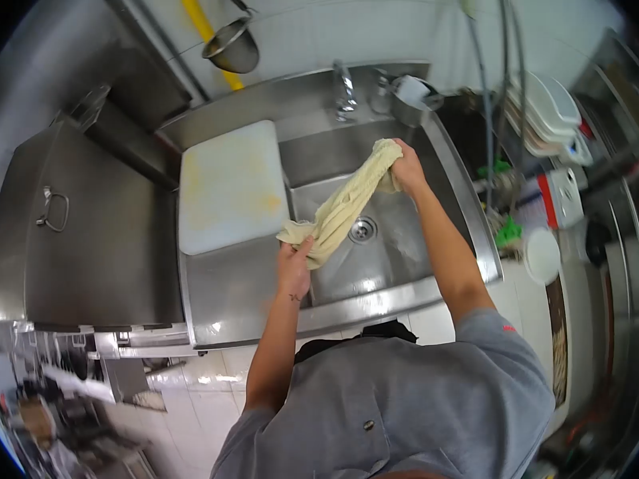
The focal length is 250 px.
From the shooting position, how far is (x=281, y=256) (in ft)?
1.539

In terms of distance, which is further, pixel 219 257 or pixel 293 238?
pixel 219 257

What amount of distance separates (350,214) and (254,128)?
453 mm

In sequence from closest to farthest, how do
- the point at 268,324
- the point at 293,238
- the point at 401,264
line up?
the point at 268,324 → the point at 293,238 → the point at 401,264

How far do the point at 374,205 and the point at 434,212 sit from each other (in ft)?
1.694

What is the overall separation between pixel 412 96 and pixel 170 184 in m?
0.879

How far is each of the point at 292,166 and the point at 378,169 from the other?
668 mm

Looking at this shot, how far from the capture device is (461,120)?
103.0 cm

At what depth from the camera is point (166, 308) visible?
65.3 centimetres

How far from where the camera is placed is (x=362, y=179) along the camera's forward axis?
48.3 centimetres

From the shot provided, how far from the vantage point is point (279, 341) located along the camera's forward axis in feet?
1.337

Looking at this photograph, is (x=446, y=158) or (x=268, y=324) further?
(x=446, y=158)

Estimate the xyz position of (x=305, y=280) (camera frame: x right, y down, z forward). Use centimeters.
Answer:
(-2.7, 8.0, 47.1)

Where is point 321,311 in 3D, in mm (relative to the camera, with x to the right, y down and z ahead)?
(3, 173, 573)

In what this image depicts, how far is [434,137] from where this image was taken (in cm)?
66.4

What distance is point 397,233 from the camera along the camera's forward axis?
923 millimetres

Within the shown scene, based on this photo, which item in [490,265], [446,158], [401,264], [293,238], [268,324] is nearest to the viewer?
[268,324]

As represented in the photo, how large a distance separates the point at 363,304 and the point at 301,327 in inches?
6.50

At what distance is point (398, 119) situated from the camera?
0.720 metres

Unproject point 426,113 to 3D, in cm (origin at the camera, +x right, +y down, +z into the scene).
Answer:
(33.3, -39.8, 64.4)

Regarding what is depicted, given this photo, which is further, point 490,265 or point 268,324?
point 490,265

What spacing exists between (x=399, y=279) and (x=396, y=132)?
595 millimetres

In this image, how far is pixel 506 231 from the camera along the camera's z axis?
33.77 inches
